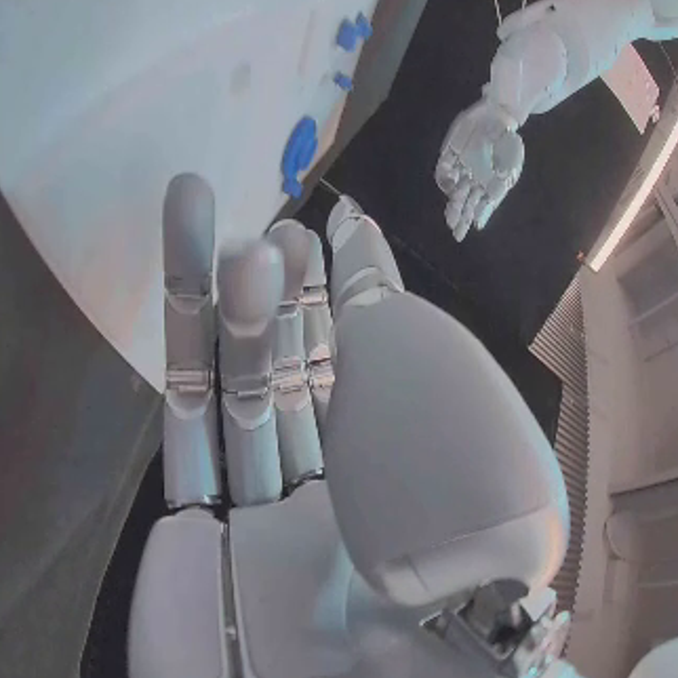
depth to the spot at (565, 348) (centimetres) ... 146.3
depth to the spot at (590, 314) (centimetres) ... 164.6
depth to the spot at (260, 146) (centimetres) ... 21.8
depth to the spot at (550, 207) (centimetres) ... 83.7
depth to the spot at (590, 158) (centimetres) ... 68.7
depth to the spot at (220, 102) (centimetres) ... 13.9
